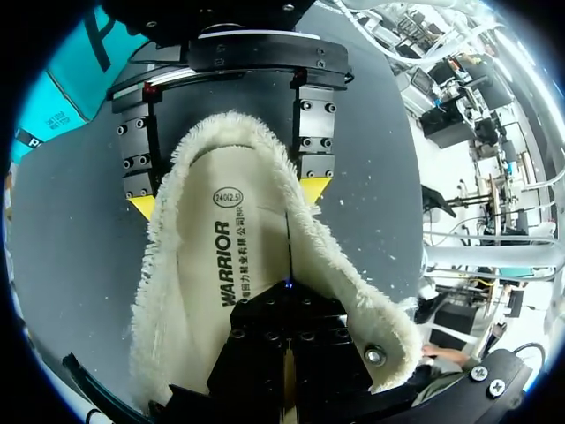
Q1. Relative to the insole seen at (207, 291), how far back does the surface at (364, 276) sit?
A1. around 6.9 cm

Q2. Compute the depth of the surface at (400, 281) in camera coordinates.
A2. around 18.0 cm

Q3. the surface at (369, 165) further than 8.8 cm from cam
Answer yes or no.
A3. yes

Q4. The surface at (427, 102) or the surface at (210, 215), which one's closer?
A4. the surface at (210, 215)

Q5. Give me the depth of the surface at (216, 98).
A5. around 12.9 cm

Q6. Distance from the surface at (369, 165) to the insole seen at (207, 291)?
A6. around 18.1 cm

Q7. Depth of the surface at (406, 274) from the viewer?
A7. around 18.5 cm

